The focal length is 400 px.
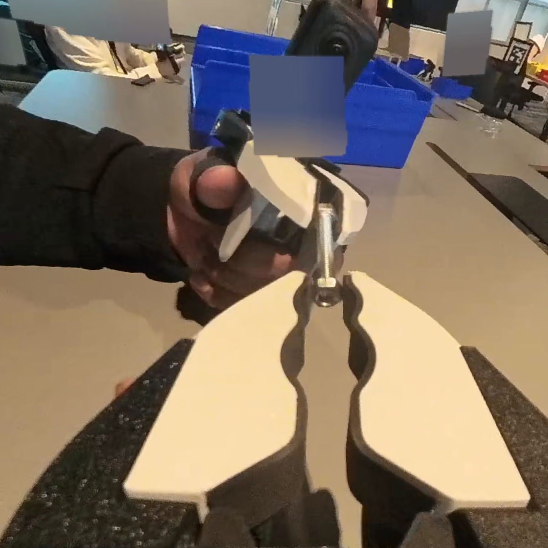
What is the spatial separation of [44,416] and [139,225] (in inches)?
5.04

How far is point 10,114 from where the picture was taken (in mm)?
299

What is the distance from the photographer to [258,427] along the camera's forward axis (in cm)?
7.2

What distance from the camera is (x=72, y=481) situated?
0.066 meters

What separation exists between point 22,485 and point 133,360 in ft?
0.264

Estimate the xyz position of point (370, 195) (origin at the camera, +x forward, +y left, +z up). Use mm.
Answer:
(481, -121, 94)

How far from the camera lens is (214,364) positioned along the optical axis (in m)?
0.087

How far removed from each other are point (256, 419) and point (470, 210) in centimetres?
49.7

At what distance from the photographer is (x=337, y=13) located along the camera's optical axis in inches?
9.18

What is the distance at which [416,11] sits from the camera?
4.871m

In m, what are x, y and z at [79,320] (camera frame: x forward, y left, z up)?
(0.278, 0.121, -0.031)

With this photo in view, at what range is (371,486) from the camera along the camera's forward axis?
0.222 ft

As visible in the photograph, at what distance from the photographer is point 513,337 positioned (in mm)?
302

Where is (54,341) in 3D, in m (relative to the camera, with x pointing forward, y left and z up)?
(0.261, 0.129, -0.042)

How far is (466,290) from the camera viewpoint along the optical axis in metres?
0.348
